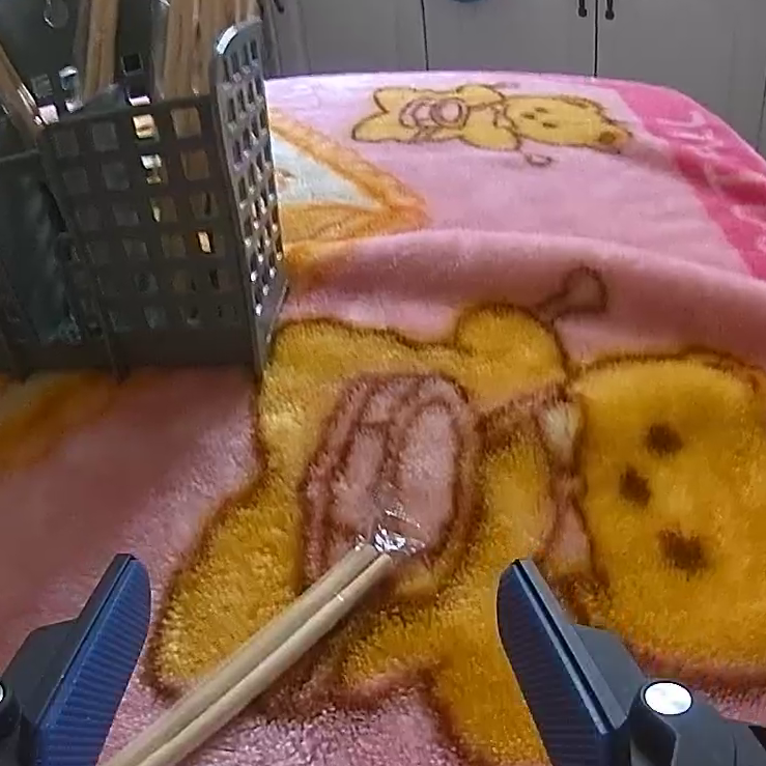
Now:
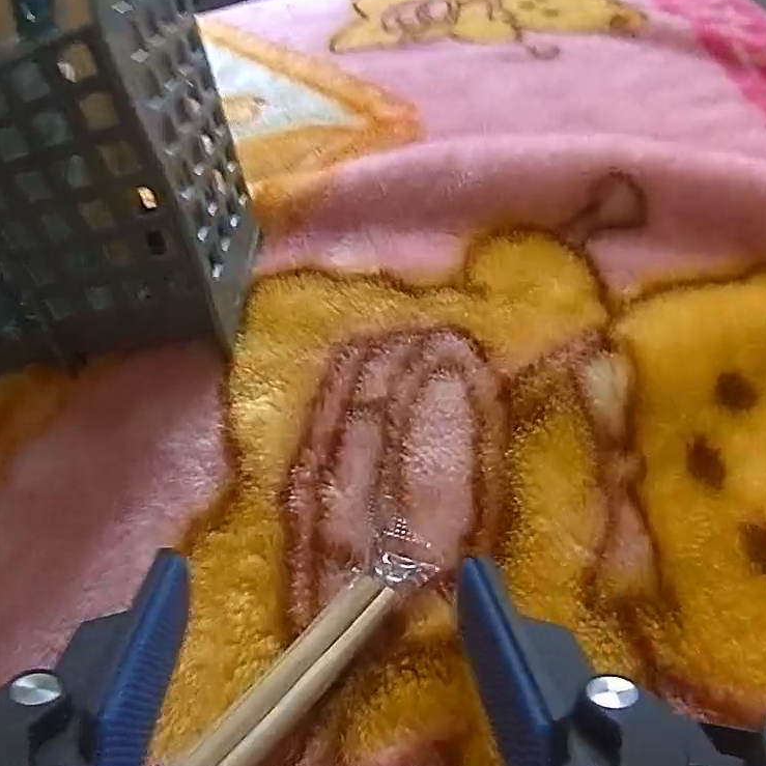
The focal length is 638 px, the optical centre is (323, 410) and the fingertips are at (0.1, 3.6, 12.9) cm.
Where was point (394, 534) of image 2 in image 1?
[392, 516]
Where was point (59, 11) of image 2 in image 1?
[157, 71]
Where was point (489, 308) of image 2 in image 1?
[473, 363]
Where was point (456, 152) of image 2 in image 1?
[458, 240]
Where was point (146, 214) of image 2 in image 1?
[207, 254]
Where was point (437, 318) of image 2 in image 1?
[431, 367]
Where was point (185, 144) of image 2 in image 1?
[249, 203]
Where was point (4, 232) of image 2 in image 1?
[90, 248]
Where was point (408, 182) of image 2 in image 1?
[416, 260]
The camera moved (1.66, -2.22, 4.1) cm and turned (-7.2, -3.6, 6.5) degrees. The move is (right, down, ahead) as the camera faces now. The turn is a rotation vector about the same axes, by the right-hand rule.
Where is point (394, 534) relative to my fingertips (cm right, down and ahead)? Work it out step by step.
Same point in image 1: (392, 516)
Lens distortion: small
Corrected for the turn = (392, 516) rotated by (7.2, 3.6, -6.5) degrees = (439, 425)
Parallax in y = 425 − 534 = -109 px
Pixels from centre = 425 − 410 = 15 px
Depth = (focal length × move down − pixels from centre × move ahead) / parallax = (638 × (-2.22) − 15 × 4.1) / (-109) = (-1416.36 − 61.5) / (-109) = -1477.86 / (-109) = 13.6 cm
Right of the camera = (x − centre x) × depth / focal length = (394 − 323) × 13.6 / 638 = 1.5 cm
Down from the camera = (y − centre y) × depth / focal length = (534 − 410) × 13.6 / 638 = 2.6 cm
From the fingertips = (right, down, depth) − fingertips = (1.5, 2.6, 13.6) − (0.1, 3.6, 12.9) = (1.4, -1.0, 0.7) cm
Would closing now pinch that exact spot? maybe
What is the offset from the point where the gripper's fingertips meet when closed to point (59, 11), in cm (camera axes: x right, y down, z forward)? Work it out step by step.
Same point in image 1: (157, 71)
Lens distortion: too large to triangulate
Depth by eye ≈ 16.1 cm
Right of the camera ≈ -8.4 cm
Down from the camera ≈ -12.7 cm
From the fingertips = (right, down, depth) − fingertips = (-8.4, -12.7, 16.1) − (0.1, 3.6, 12.9) = (-8.5, -16.3, 3.2) cm
Would closing now pinch that exact spot? no
